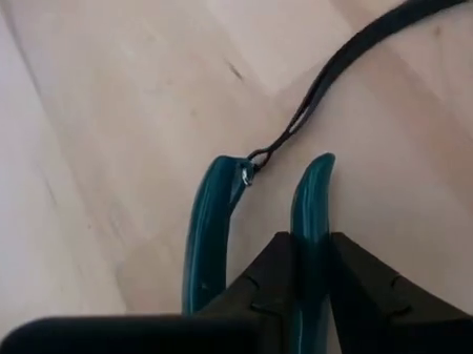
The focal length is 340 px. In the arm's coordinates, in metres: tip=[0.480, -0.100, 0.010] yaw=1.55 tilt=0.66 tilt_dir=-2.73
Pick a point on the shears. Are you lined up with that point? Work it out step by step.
Shears: pixel (309, 226)
Where the gripper would land, going straight down: (311, 251)
Offset right in the picture ≈ 0.001 m
Offset up in the picture ≈ 0.008 m
Picture right, in the arm's axes = (cos(yaw), sin(yaw)) = (cos(1.55), sin(1.55)) = (0.021, 1.000)
Picture up, in the arm's axes = (-sin(yaw), cos(yaw)) = (-1.000, 0.021)
Move = offset right × picture right + offset up × picture up = 0.001 × (0.021, 1.000) + 0.008 × (-1.000, 0.021) = (-0.008, 0.001) m
Goal = tip + move = (0.480, -0.100) + (-0.008, 0.001) = (0.472, -0.099) m
Length of the move = √((-0.008)² + 0.001²) = 0.008 m
Lined up (within 0.02 m)? 0.008 < 0.02, so yes
